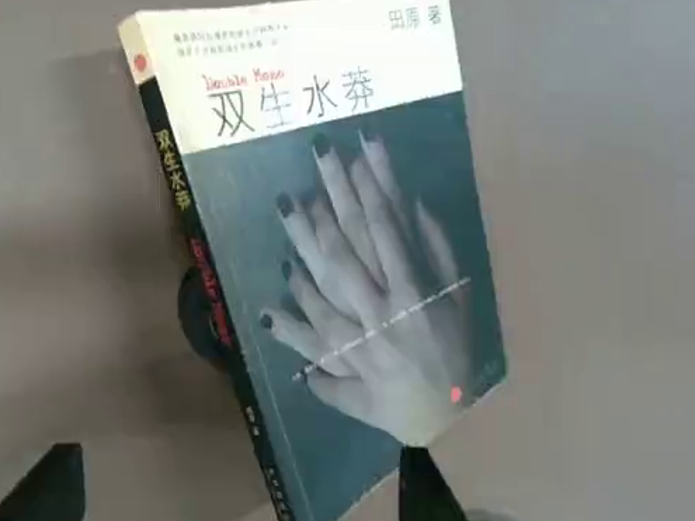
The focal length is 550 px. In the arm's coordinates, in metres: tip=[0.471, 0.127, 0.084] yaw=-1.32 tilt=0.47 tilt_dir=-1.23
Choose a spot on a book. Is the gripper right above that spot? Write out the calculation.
Book: at (322, 242)
Where the gripper would land: (167, 381)
Offset right in the image ≈ 0.062 m
Offset up in the image ≈ 0.060 m
Image right, in the arm's axes = (cos(yaw), sin(yaw)) = (cos(-1.32), sin(-1.32)) = (0.248, -0.969)
Image up, in the arm's axes = (-sin(yaw), cos(yaw)) = (0.969, 0.248)
Move = offset right × image right + offset up × image up = 0.062 × (0.248, -0.969) + 0.060 × (0.969, 0.248) = (0.074, -0.045) m
Target = tip + move = (0.471, 0.127) + (0.074, -0.045) = (0.545, 0.082) m
Distance to move = √(0.074² + (-0.045)²) = 0.087 m
Lined up (within 0.02 m)? 0.087 ≥ 0.02, so no
